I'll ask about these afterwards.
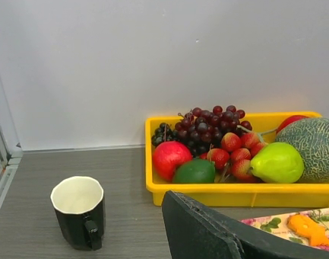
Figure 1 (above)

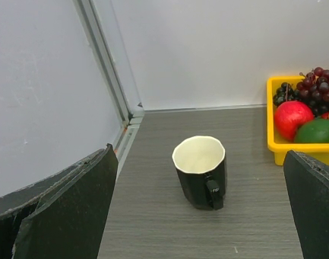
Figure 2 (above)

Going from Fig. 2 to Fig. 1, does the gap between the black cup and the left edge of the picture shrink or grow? shrink
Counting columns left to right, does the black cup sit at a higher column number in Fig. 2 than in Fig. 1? yes
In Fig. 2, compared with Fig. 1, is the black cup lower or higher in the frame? higher
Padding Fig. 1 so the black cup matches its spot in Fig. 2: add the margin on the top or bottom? bottom
